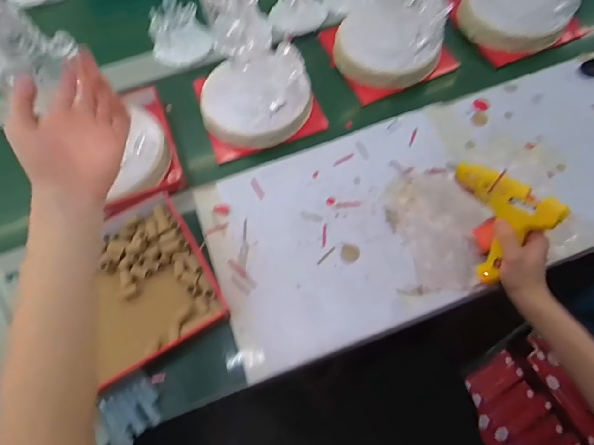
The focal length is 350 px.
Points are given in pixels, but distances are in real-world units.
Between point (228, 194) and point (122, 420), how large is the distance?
1.211 feet

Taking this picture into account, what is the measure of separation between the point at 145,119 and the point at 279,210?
0.912 feet

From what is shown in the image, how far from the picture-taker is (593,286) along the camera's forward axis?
939 mm

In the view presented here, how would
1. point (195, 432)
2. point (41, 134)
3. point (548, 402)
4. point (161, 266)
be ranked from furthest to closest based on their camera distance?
point (548, 402), point (195, 432), point (161, 266), point (41, 134)

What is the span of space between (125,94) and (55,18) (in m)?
0.492

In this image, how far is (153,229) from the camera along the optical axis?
1.868ft

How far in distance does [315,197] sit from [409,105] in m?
0.356

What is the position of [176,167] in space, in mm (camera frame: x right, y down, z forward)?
(-215, -99, 626)

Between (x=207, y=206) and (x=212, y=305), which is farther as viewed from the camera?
(x=207, y=206)

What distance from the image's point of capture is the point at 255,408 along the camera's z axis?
744mm

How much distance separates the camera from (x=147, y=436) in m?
0.649

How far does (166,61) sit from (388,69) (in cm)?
47.3

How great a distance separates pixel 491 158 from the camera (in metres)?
0.626

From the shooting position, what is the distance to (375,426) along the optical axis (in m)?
0.730

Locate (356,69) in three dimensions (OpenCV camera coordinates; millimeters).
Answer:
(121, -312, 716)

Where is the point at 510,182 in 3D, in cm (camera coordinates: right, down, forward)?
(29.8, -5.7, 49.0)

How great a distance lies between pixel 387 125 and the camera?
675 millimetres

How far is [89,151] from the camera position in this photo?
13.29 inches

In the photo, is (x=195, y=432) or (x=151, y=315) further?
(x=195, y=432)

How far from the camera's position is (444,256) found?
0.552m

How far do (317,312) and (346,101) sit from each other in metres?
0.515

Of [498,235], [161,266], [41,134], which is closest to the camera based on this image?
[41,134]

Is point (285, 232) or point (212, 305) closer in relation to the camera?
point (212, 305)
